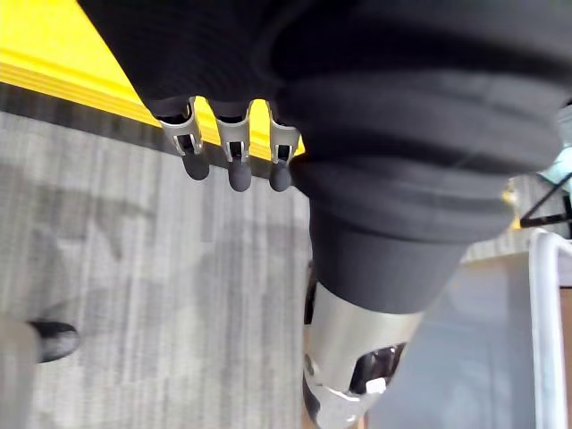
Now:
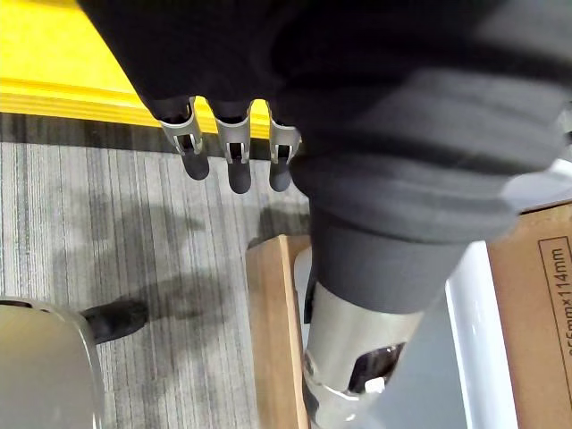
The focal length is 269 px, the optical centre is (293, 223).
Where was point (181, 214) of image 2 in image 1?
[250, 217]
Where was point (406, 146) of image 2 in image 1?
on the gripper
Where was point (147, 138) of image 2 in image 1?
hidden
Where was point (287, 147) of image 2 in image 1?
on the gripper
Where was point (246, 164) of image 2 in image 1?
on the gripper
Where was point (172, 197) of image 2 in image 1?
[245, 200]
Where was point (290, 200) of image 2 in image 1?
hidden
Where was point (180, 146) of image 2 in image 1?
on the gripper
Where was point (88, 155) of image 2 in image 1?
hidden
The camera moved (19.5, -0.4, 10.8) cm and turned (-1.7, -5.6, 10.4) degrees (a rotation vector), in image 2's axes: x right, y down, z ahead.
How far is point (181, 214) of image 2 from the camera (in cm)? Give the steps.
In image 1: (250, 217)
Lens distortion: small
With the camera's turn undone = (250, 217) rotated by (1.7, 5.6, -10.4) degrees = (275, 215)
Parallax in x = 275 − 181 = 94 px
Pixels from centre = 275 − 293 = -18 px
Depth = (focal length × move right − pixels from centre × move ahead) / parallax = (269 × 19.5 − (-18) × 10.8) / 94 = (5245.5 − (-194.4)) / 94 = 5439.9 / 94 = 57.9 cm
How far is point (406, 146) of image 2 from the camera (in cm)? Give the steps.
In image 1: it moves with the camera, so can't triangulate
Estimated depth ≈ 5.4 cm
